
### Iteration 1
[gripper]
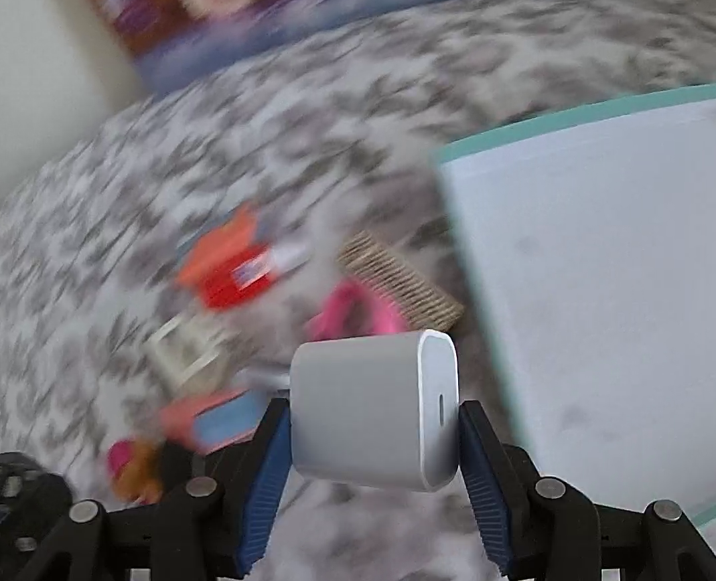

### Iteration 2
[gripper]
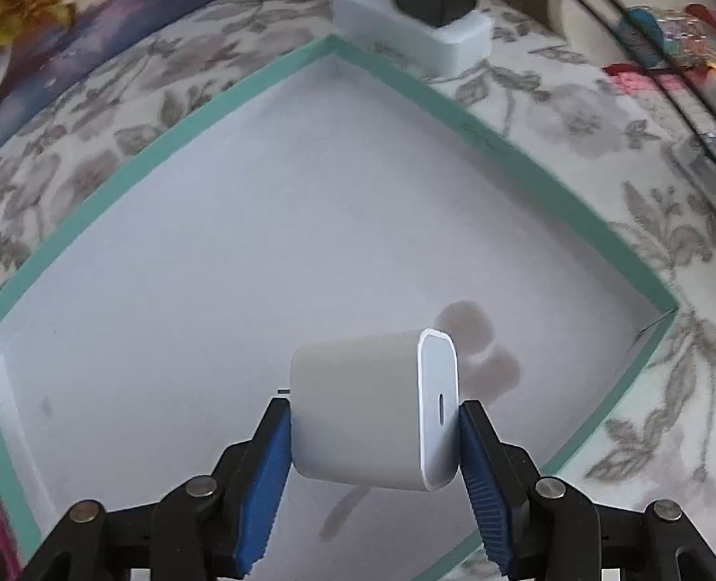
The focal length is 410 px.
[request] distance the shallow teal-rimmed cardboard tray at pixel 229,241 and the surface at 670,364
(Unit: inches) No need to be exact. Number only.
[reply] 9
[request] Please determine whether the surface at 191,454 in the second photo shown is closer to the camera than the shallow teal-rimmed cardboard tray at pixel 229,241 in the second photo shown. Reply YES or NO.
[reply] YES.
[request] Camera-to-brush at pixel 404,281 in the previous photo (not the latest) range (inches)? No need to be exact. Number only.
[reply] 9
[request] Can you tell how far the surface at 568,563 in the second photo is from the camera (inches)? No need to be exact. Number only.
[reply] 2
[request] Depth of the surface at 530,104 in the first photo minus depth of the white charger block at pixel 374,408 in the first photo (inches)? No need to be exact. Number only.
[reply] 6
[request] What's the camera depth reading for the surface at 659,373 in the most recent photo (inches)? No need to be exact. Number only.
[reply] 6
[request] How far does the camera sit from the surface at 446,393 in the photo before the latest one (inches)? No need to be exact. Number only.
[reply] 4
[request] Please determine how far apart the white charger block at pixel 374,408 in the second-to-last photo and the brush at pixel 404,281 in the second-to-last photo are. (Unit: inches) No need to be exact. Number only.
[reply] 5
